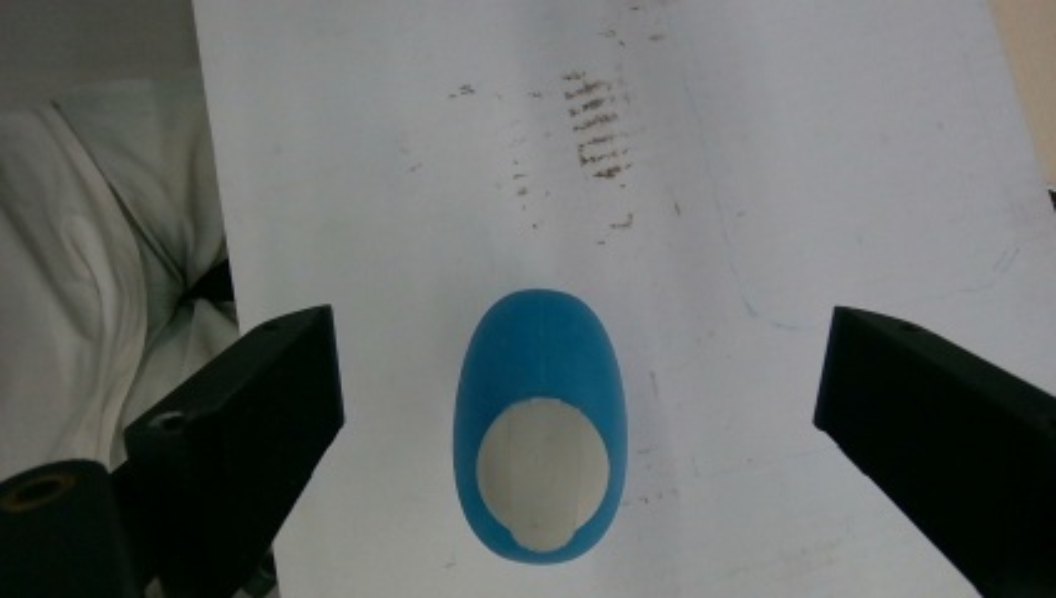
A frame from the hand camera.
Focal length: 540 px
Q1. check: width of the white cap seen at 544,474 < 3 inches? Answer in JSON.
A1. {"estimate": true}

Q2. Give me the depth of the white cap seen at 544,474. Measure in inches. Answer in JSON.
A2. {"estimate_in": 4.9}

